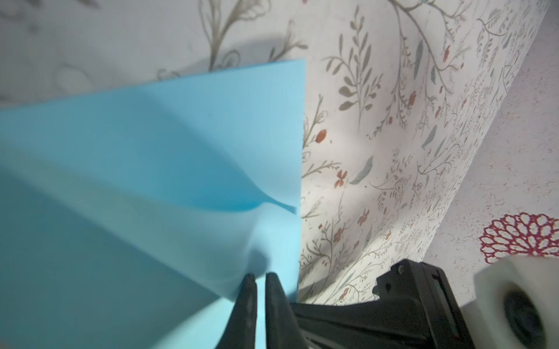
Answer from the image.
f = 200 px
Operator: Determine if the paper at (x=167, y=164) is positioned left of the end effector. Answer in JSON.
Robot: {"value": true}
